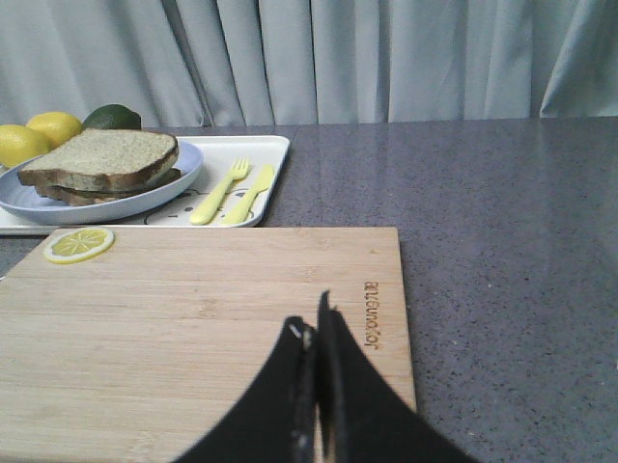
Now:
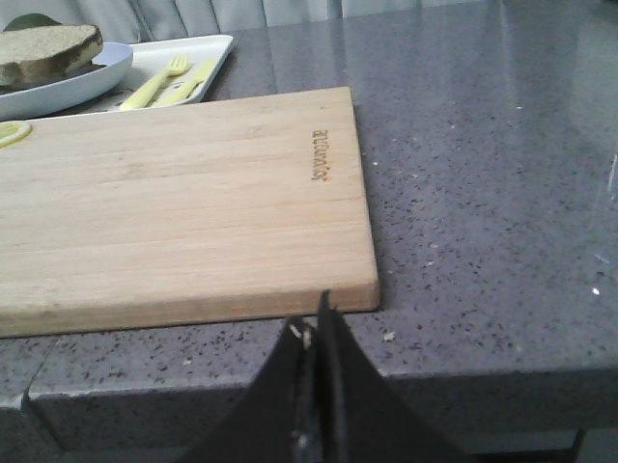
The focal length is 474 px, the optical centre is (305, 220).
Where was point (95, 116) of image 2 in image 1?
[170, 230]
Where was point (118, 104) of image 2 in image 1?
[187, 210]
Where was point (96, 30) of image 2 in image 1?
[174, 143]
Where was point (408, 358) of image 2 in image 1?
out of view
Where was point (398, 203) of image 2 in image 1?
[439, 373]
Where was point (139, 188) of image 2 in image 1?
[214, 331]
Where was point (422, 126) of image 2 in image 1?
[461, 280]
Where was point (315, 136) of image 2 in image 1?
[366, 289]
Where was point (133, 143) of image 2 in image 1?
[206, 271]
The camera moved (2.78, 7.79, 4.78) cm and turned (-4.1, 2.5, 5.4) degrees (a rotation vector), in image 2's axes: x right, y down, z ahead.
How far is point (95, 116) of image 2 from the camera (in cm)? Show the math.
Match in image 1: (170, 230)
Lens distortion: small
With the camera's turn undone = (170, 230) rotated by (4.1, -2.5, -5.4) degrees = (147, 210)
Shift in y = 210 - 116 = 94 px
Pixels from centre = 210 - 220 = -10 px
Depth = (focal length * move down - pixels from centre * move ahead) / shift = (474 * 7.79 - (-10) * 4.78) / 94 = (3692.46 - (-47.8)) / 94 = 3740.26 / 94 = 39.8 cm
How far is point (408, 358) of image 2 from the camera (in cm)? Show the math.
Match in image 1: out of view, so can't triangulate
Estimated depth ~ 17.7 cm
